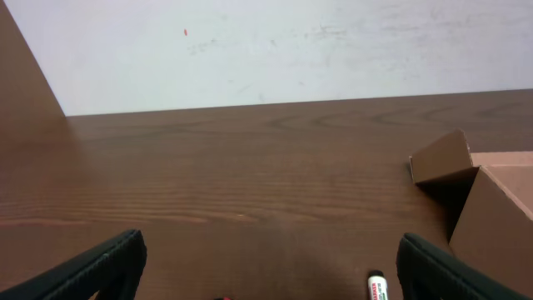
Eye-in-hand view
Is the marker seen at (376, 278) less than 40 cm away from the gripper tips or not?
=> Yep
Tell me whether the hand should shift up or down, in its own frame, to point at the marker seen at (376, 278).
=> Down
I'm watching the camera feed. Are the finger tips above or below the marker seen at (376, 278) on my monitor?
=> Above
